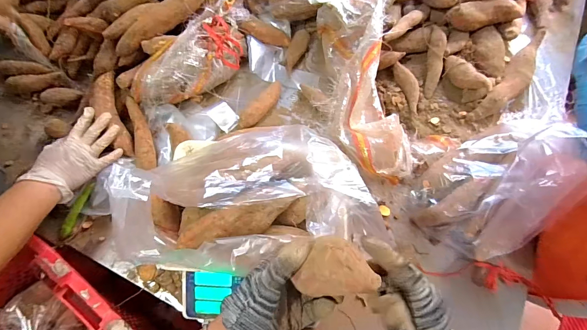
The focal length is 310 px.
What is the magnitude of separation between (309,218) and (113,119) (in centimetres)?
43.9

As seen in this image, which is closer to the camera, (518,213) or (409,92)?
(518,213)

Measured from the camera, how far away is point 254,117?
649mm

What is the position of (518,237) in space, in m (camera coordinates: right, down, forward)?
(0.376, 0.121, 0.526)

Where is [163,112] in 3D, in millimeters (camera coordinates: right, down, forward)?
(-273, -110, 645)

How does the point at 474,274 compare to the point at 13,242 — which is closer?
the point at 13,242

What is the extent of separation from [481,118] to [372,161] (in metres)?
0.300

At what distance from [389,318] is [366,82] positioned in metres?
0.450

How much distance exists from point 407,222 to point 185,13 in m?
0.601

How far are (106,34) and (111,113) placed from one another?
0.542ft

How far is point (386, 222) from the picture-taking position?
60.4 cm

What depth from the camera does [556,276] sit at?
59.3 centimetres

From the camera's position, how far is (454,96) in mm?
710

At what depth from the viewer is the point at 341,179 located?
16.25 inches

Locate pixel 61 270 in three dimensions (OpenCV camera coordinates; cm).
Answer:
(-40.6, 18.5, 53.8)

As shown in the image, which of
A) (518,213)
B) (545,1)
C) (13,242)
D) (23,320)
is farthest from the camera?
(545,1)

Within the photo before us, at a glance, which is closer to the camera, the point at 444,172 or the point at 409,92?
the point at 444,172

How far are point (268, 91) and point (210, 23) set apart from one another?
18.2cm

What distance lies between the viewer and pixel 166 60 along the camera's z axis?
0.601 metres

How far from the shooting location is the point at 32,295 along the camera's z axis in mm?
629

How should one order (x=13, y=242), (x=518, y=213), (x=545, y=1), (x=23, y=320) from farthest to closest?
(x=545, y=1), (x=23, y=320), (x=518, y=213), (x=13, y=242)

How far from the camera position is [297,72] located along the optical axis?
2.415 ft

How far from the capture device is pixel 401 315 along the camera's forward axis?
270mm
